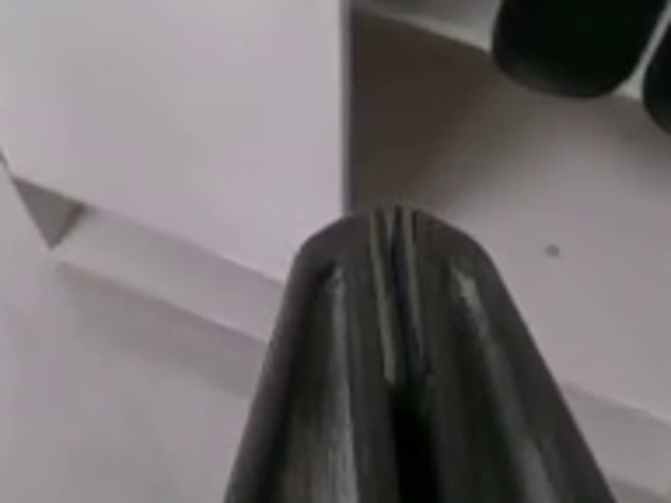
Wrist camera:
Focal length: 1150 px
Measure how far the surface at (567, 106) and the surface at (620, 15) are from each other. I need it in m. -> 0.259
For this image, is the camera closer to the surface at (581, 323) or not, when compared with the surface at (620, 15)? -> no
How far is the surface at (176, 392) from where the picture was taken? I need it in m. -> 0.939
